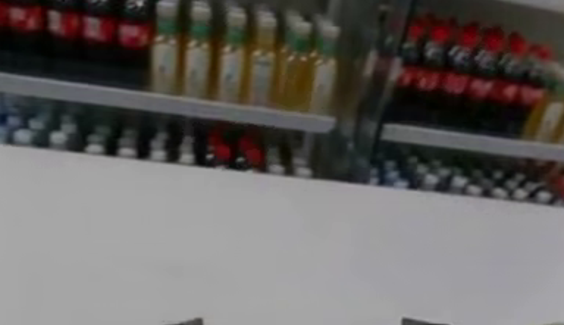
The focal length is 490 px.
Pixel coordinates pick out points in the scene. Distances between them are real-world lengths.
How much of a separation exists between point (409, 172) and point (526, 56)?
0.407 m

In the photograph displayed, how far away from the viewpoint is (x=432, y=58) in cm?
118.1

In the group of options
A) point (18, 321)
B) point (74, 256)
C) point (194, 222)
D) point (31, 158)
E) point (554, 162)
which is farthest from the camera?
point (554, 162)

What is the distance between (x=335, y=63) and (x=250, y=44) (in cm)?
20.3

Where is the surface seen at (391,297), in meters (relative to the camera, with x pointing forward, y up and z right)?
(0.434, -0.123, 0.100)

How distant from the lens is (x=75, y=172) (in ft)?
1.767

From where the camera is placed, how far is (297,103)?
116.7 cm

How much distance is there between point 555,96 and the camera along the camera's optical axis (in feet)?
4.132

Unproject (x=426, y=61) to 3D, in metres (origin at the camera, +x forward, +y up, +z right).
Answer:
(1.182, 0.238, 0.343)

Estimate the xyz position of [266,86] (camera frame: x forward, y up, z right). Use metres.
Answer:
(1.133, 0.172, -0.036)

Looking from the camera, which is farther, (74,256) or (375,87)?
(375,87)

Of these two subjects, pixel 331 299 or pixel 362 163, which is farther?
pixel 362 163

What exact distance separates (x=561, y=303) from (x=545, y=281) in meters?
0.036

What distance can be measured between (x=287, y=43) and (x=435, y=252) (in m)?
0.728

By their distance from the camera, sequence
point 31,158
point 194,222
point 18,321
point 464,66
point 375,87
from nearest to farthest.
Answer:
1. point 18,321
2. point 194,222
3. point 31,158
4. point 375,87
5. point 464,66

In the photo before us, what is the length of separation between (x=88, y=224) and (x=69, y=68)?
72.0 cm

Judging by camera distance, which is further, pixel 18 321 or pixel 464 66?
pixel 464 66

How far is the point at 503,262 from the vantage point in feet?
1.750

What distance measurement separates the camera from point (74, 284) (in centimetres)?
37.3

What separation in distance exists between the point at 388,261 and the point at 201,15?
2.514 feet

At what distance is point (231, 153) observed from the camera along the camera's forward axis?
1.218 m

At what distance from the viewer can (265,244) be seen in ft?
1.560

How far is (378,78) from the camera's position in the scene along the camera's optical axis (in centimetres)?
105.8
